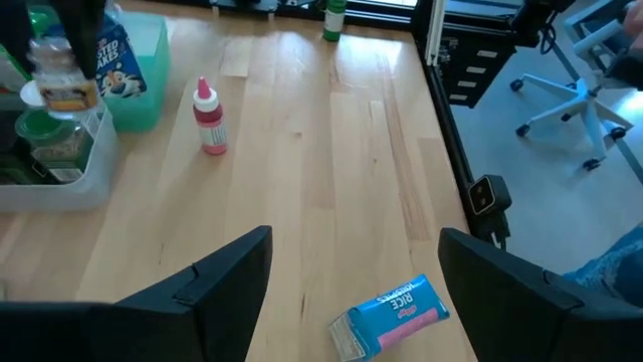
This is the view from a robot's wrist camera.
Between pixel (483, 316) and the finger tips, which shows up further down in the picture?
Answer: pixel (483, 316)
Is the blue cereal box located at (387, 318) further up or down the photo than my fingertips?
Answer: down
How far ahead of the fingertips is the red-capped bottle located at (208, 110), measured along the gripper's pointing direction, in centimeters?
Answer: 29.9cm
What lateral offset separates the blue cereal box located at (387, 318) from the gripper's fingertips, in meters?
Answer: right 0.037m
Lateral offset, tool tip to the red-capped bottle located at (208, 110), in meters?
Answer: left 0.150m
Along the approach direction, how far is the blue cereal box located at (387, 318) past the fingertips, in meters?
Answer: 0.101m
